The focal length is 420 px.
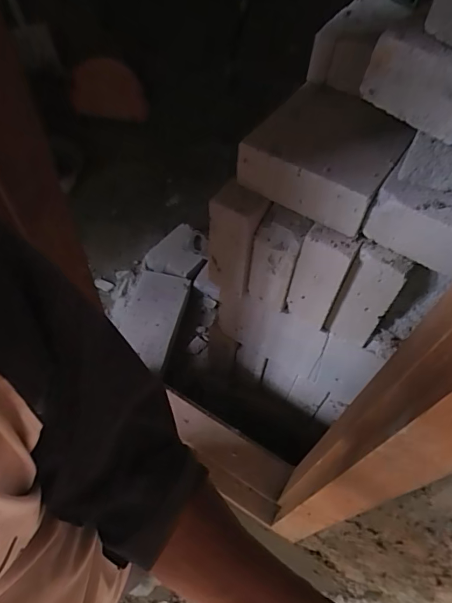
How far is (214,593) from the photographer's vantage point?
33.1 centimetres

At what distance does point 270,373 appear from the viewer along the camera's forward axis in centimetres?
95.2

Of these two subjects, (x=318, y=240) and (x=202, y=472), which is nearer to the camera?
(x=202, y=472)

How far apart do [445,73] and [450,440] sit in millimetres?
363

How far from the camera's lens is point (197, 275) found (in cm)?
161.1

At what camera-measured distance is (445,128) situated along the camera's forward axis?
1.481 feet

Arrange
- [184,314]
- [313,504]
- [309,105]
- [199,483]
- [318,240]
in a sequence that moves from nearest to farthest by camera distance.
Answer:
[199,483] → [313,504] → [318,240] → [309,105] → [184,314]

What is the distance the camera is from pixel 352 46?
0.603m

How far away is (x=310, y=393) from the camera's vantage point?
2.999 ft

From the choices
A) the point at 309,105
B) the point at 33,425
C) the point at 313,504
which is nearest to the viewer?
the point at 33,425

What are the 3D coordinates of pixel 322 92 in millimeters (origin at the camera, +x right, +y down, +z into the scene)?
(148, -322, 648)

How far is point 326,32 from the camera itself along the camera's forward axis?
60.4 centimetres

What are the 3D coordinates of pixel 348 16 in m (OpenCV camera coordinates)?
(0.187, -0.435, 0.643)

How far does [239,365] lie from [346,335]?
0.392 metres

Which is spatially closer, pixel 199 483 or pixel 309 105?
pixel 199 483

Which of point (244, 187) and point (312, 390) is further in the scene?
point (312, 390)

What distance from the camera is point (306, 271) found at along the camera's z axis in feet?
2.043

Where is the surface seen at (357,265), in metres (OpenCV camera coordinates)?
(0.180, -0.049, 0.579)

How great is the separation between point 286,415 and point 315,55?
2.459ft

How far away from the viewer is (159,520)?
34.5 centimetres

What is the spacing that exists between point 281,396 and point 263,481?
0.298 meters

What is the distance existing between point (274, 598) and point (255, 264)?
0.455 m

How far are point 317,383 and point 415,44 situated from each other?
2.018ft
